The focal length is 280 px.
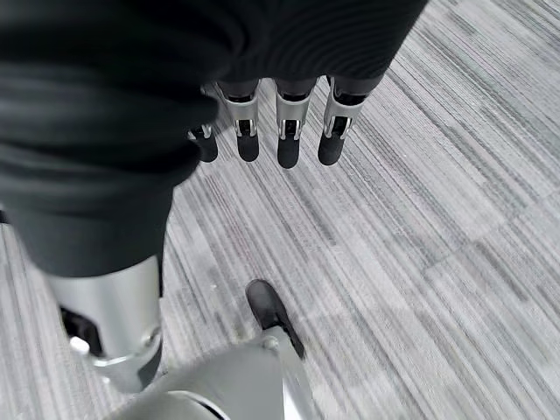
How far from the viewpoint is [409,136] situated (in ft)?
2.048

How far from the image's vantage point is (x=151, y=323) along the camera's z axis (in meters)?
0.084

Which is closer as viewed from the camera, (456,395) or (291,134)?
(291,134)

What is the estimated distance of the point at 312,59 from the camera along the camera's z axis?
0.268 feet

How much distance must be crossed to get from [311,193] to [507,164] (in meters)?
0.397

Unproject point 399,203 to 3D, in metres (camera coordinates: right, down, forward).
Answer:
(0.285, -0.044, 0.596)

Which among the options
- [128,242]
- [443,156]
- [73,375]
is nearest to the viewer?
[128,242]

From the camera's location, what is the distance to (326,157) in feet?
0.589

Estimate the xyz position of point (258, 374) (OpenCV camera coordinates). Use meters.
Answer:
(-0.008, 0.139, 0.255)

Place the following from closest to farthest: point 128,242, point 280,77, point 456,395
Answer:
point 128,242, point 280,77, point 456,395

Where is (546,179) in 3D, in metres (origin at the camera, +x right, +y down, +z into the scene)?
(0.544, -0.086, 0.535)

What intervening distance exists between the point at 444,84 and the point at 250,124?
67.6 centimetres

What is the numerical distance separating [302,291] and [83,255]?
0.578 metres

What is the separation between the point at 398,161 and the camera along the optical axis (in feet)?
2.027

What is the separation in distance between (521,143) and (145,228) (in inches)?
29.77

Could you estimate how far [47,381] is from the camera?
0.746 metres

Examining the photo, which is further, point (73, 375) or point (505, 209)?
point (73, 375)

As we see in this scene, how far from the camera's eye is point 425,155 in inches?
23.85

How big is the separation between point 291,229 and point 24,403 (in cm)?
88.3

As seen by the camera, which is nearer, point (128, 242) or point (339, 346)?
point (128, 242)

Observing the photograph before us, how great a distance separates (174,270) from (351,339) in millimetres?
446

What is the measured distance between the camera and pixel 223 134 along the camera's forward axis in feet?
2.484

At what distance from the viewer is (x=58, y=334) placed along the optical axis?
0.767 m
